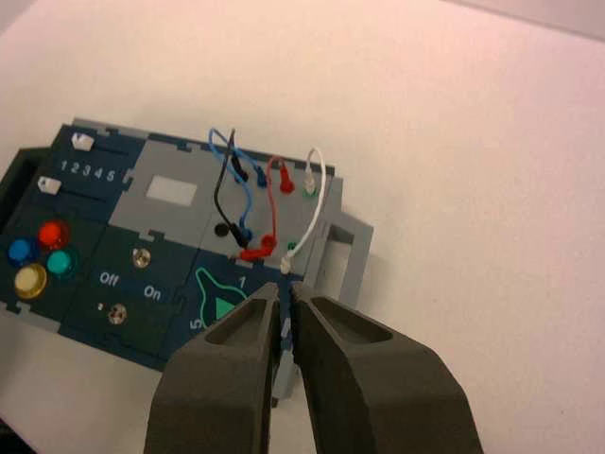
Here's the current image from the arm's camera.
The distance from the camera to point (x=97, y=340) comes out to 335mm.
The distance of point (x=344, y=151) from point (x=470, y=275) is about 195mm.
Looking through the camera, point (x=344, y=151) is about 489mm away.
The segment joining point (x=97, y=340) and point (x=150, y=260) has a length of 83mm.
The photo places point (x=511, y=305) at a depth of 411mm.
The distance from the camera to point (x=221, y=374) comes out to 73mm.
